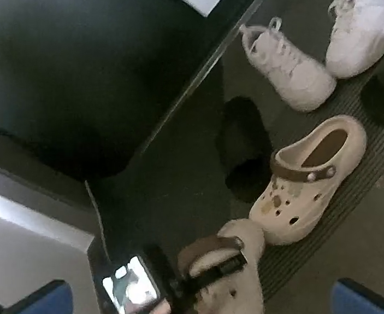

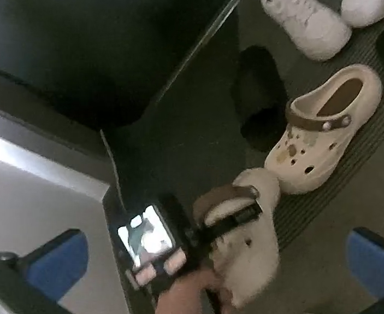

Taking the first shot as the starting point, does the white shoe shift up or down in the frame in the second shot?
up

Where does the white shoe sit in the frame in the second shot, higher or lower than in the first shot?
higher

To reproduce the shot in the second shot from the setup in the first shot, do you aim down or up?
down

